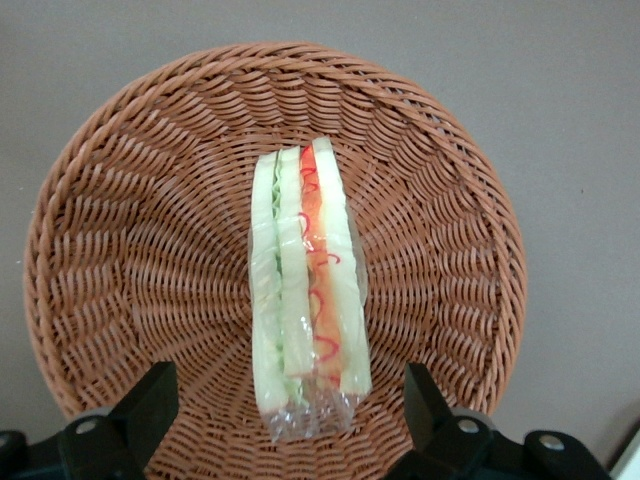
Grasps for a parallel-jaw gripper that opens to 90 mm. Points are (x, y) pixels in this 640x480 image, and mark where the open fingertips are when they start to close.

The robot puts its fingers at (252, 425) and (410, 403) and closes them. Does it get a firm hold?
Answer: No

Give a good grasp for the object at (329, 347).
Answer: [[229, 284], [387, 259]]

